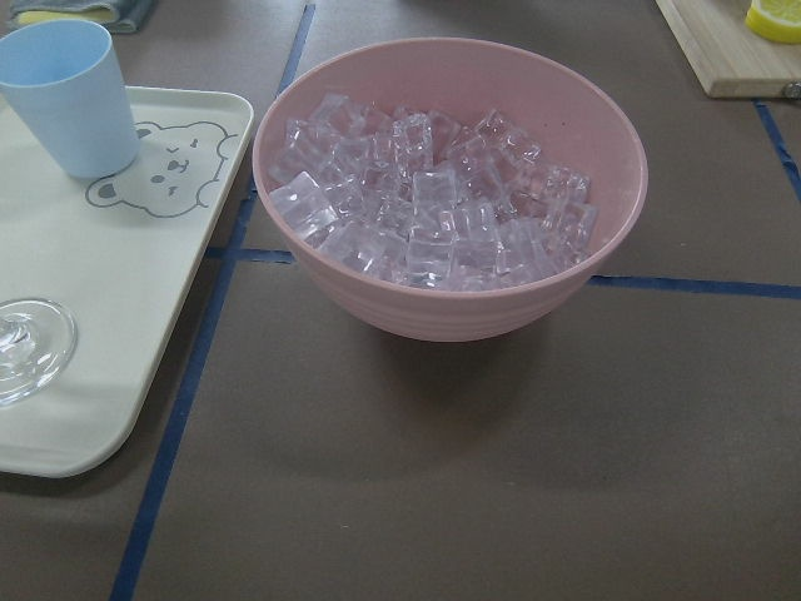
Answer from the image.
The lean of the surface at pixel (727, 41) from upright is 88°.
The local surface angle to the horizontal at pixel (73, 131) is 85°.
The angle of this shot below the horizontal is 54°.
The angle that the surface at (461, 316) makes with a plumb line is 11°.
